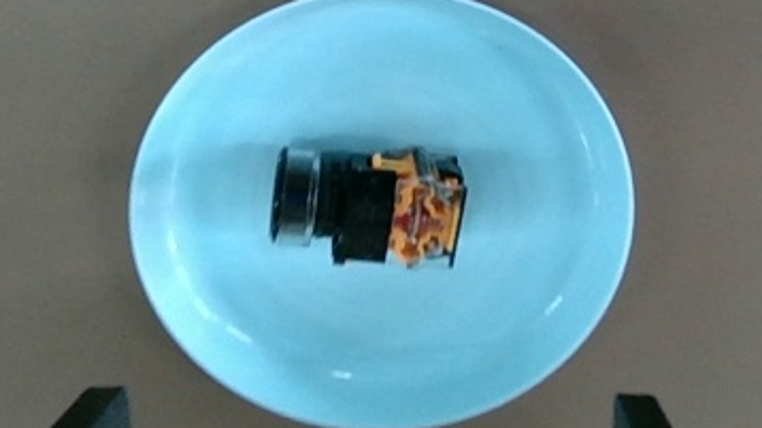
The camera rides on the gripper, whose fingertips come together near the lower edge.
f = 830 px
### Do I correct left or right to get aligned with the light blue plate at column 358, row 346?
left

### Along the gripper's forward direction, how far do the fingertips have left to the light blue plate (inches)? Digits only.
6.8

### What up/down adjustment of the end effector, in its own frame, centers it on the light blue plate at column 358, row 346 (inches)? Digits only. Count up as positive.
-2.3

